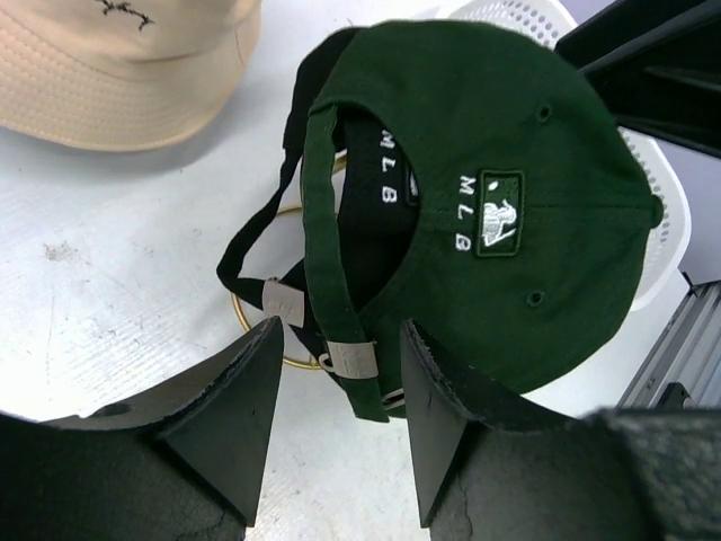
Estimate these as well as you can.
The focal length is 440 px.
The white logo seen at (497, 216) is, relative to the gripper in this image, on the right.
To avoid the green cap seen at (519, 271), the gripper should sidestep left.
